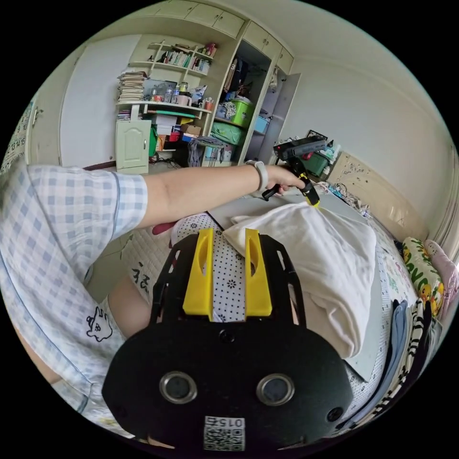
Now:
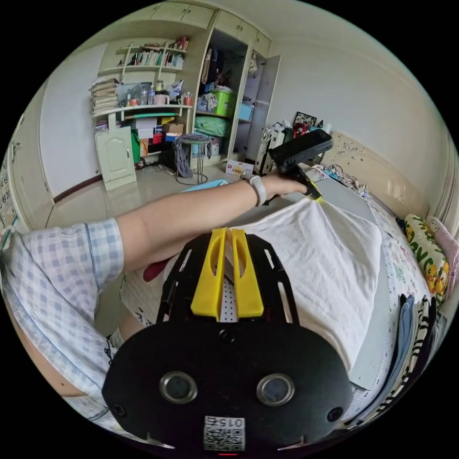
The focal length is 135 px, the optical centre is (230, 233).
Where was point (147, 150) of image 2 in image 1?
[163, 146]
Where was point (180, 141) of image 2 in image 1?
[196, 142]
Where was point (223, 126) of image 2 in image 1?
[238, 135]
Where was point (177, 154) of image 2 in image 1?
[191, 154]
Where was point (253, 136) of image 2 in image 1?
[265, 148]
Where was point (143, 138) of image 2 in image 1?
[161, 134]
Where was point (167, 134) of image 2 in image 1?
[184, 134]
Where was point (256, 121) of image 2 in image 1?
[270, 134]
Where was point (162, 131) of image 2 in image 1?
[180, 130]
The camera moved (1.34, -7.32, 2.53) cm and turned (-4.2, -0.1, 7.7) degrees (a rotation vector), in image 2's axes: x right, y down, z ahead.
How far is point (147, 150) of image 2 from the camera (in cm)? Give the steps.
In image 1: (163, 146)
Lens distortion: too large to triangulate
Depth ≈ 152.1 cm
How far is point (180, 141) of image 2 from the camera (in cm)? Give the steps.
In image 1: (196, 142)
Lens distortion: too large to triangulate
Depth ≈ 120.0 cm
